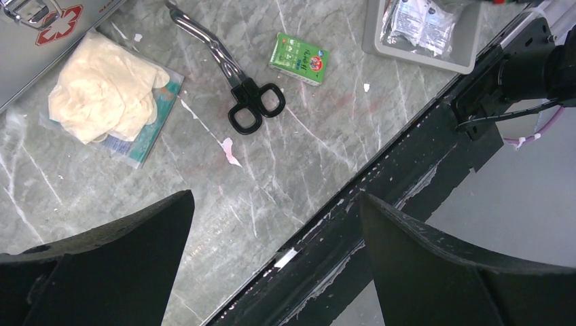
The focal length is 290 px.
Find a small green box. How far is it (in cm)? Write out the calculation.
Location: (299, 59)
Edge pixels: (274, 49), (325, 70)
Size in pixels = sqrt((325 - 274)^2 + (70 - 49)^2) = 55 px
Actual size ≈ 5.7 cm
Distance = focal length * actual size / size in pixels = 290 * 5.7 / 55 = 30.1 cm
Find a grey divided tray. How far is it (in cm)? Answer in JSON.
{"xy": [466, 30], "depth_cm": 35.4}
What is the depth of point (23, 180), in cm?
24.9
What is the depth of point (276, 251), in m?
0.337
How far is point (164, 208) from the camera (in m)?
0.115
